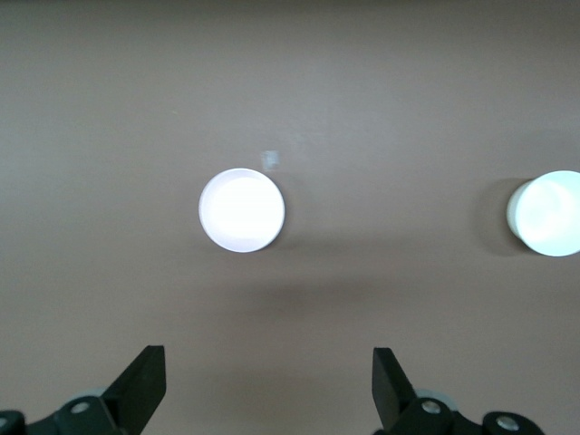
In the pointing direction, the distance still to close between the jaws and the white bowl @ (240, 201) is 38.0 cm.
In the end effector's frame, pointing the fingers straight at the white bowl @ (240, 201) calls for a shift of 7.0 cm left and 6.0 cm up.
